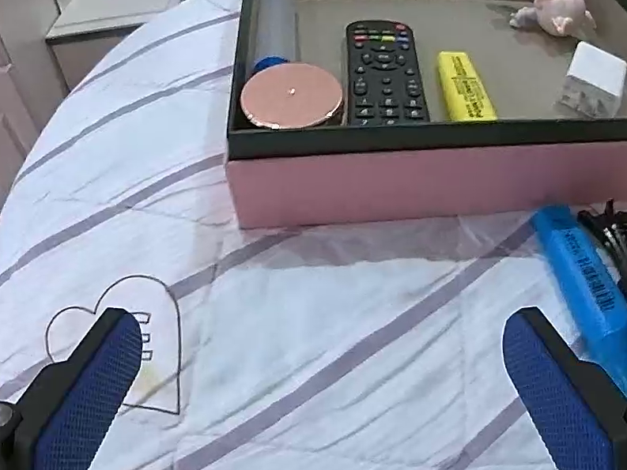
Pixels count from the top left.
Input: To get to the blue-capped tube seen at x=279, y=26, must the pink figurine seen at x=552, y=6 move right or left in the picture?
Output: Left
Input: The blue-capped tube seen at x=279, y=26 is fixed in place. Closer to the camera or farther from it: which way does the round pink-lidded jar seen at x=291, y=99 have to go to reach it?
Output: Farther
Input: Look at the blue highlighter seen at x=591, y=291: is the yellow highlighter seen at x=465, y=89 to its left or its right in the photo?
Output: Left
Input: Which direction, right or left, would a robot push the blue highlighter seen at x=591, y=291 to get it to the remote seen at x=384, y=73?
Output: Left
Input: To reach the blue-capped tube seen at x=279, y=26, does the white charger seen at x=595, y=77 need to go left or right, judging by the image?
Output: Left
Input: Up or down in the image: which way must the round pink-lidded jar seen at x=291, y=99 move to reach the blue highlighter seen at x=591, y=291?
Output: Down
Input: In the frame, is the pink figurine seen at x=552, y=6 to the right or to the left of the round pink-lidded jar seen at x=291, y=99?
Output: Right
